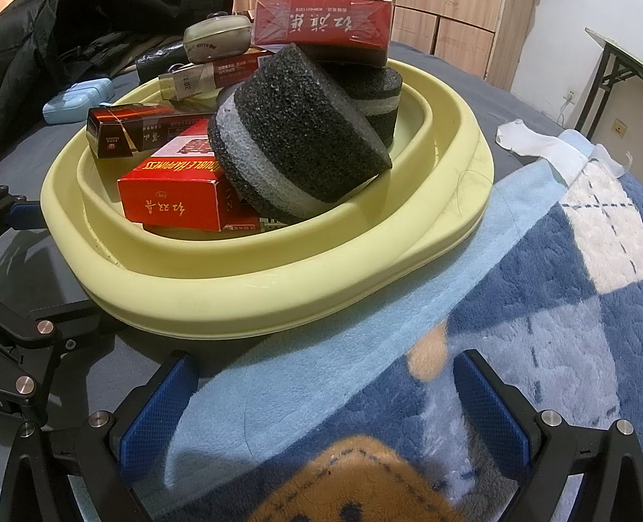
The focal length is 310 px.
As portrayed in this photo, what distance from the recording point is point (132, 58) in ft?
1.10

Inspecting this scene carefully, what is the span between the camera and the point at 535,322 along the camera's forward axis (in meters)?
0.10

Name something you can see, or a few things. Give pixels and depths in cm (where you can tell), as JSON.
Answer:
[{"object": "blue blanket", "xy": [546, 323], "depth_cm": 9.8}, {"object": "red cigarette box", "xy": [182, 196], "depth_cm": 11.6}, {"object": "pale yellow basin", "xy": [271, 293], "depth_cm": 8.1}, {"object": "black jacket", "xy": [72, 25]}]

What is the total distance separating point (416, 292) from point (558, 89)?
6.522 feet

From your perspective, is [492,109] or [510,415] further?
[492,109]

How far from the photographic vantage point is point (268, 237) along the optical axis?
100 millimetres

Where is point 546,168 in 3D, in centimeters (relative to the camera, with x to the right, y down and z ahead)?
(16.3, -6.9, 17.2)

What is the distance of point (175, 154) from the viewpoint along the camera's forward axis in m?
0.13

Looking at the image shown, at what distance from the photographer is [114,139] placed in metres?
0.14

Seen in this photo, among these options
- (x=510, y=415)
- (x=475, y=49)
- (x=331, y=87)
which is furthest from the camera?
(x=475, y=49)

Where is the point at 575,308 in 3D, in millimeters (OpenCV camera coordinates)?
(113, 20, 101)

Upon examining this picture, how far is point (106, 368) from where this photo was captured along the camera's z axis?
0.324ft

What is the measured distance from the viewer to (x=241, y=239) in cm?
10.0

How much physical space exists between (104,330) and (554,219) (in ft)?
0.78

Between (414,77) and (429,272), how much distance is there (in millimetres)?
147

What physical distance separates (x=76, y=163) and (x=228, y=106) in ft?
0.46

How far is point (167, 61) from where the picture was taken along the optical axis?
279mm

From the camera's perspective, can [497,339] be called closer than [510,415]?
No
